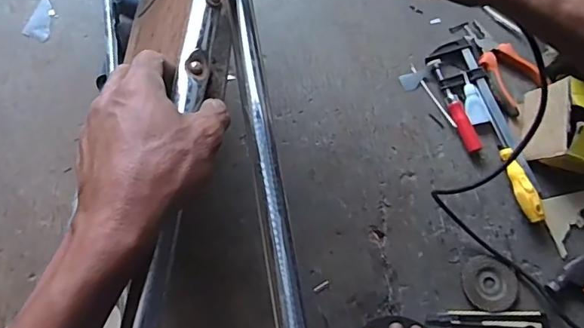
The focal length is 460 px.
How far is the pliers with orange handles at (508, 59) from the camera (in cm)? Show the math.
Edges: (464, 26), (519, 109)
Physical span: about 15.9 cm
Span in pixels = sqrt((519 - 464)^2 + (109 - 26)^2) = 100 px
Distance from the camera = focal length * physical span / span in pixels = 460 * 15.9 / 100 = 73.1 cm
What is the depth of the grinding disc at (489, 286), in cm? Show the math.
Edges: (461, 283), (519, 283)
Physical span: about 8.1 cm
Span in pixels = 519 - 461 = 58 px
Distance from the camera = focal length * physical span / span in pixels = 460 * 8.1 / 58 = 64.2 cm
